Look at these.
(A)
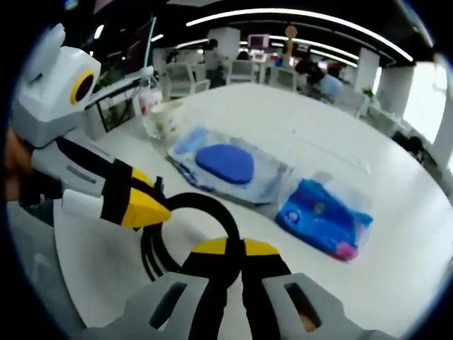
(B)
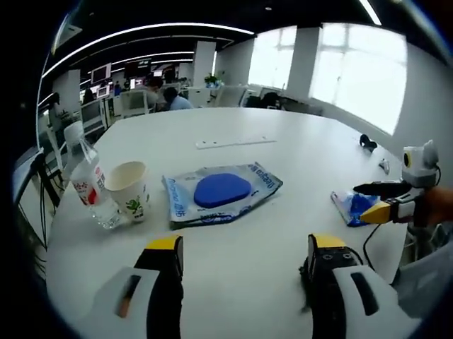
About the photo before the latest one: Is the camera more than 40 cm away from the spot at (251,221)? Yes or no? no
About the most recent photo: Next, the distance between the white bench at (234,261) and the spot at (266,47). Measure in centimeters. 459.2
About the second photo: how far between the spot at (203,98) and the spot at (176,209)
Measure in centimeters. 307.7
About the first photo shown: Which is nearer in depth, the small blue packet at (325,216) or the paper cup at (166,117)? small blue packet
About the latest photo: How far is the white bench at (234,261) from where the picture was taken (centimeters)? 18.0
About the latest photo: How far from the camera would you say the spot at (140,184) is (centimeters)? 17.7
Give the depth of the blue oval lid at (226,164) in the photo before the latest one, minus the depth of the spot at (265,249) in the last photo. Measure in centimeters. 4.6
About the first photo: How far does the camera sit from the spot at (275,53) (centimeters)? 275.0
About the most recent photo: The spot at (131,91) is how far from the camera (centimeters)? 144.2
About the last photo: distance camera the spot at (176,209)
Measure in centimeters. 22.0
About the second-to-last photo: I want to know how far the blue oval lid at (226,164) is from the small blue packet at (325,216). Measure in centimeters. 17.3
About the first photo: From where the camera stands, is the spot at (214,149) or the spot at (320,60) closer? spot at (214,149)
